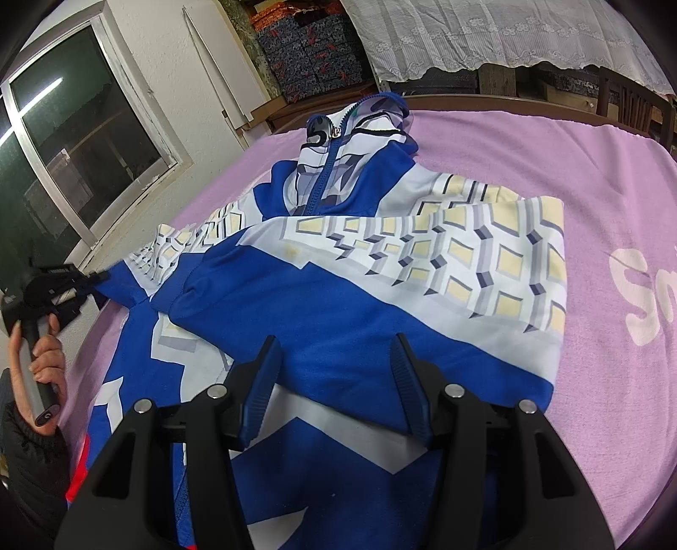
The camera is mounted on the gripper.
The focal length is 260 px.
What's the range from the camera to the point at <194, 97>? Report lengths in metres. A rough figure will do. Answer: Roughly 0.88 m
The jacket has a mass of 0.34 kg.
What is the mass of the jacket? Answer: 0.34 kg
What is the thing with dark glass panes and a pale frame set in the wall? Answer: A window
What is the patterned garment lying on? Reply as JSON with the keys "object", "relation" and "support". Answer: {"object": "patterned jacket", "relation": "on", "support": "pink-purple cloth"}
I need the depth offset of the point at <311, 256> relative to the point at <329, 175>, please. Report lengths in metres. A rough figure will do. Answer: Roughly -0.05 m
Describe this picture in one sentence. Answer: A blue and white patterned zip-up jacket is spread on a pink-purple cloth, with black gripper jaws in front and a hand holding another gripper device at the left.
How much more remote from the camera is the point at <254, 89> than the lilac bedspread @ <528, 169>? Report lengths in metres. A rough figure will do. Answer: Roughly 0.90 m
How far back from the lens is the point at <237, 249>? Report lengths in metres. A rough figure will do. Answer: Roughly 0.21 m
